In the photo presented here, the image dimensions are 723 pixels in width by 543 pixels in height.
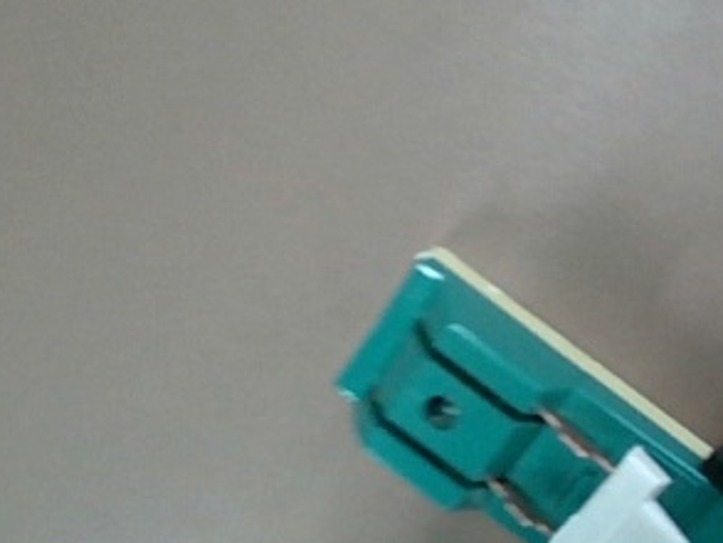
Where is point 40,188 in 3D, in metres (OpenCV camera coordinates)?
(-0.094, -0.024, 0.309)

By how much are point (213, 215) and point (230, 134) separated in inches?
0.95

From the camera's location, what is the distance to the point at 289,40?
277 mm

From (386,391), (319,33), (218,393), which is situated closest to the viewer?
(386,391)

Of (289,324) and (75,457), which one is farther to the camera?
(75,457)

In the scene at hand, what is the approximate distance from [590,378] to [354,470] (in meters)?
0.08

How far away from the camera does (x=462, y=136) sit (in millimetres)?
263

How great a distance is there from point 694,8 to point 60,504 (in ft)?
0.80

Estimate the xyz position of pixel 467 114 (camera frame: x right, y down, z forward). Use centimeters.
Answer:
(2.9, -4.2, 26.2)

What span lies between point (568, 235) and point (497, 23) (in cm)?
5.9

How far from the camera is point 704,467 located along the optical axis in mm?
224

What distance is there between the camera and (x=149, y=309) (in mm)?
301

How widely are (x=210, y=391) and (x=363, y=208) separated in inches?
2.92

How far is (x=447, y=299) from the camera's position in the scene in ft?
0.76

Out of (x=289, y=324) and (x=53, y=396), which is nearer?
(x=289, y=324)

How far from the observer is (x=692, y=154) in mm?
243

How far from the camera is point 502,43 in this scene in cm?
25.7

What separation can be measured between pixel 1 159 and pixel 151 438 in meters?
0.10

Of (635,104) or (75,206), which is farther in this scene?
(75,206)

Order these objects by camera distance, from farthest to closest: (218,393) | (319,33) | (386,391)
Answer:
(218,393) → (319,33) → (386,391)

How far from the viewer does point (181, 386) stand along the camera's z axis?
0.30m

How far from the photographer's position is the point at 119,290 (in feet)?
0.99

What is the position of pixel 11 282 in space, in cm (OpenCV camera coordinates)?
(-10.6, 0.4, 31.6)
